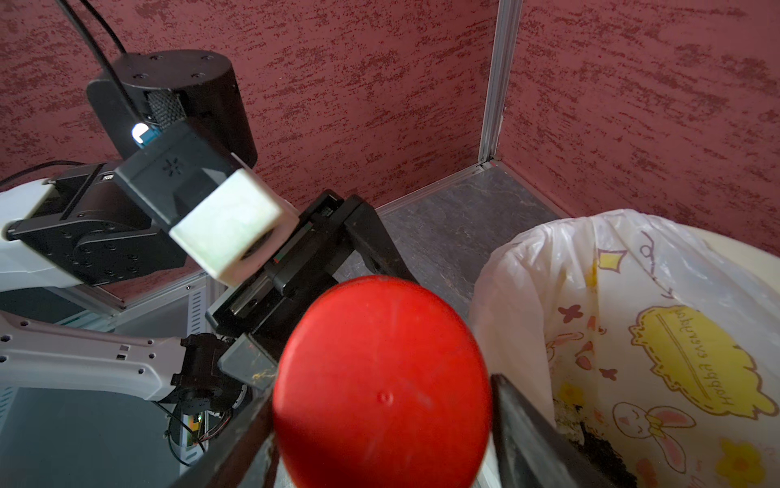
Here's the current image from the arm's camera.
**If the photo were rotated 360 degrees, which side would the printed white bag at 633,338 end up on, right or left?**
Right.

**Does the printed white bag at 633,338 appear somewhere other than right of the photo's centre?**
No.

